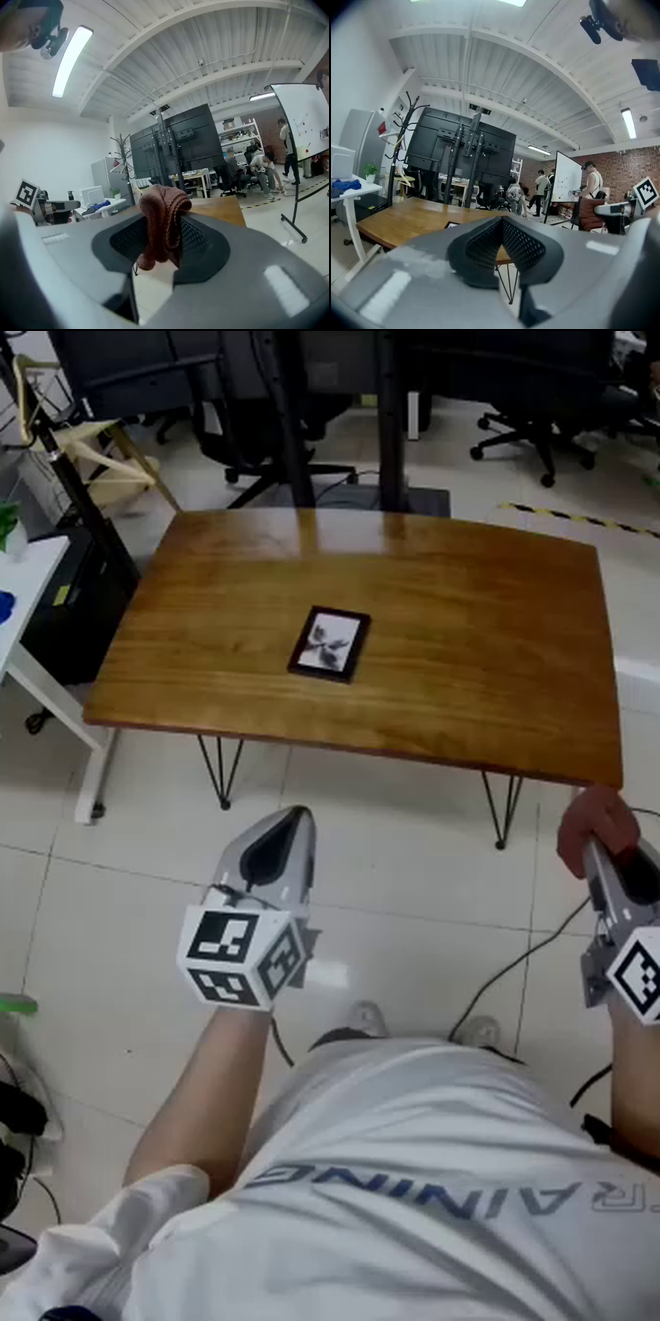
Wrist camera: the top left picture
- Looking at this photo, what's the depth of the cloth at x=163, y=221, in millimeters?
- around 90 mm
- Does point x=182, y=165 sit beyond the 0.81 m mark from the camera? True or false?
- true
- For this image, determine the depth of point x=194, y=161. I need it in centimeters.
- around 95.9 cm
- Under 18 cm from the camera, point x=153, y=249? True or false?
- true
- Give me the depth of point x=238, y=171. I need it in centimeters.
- around 176.8 cm
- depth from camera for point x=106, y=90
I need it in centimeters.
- around 152.8 cm
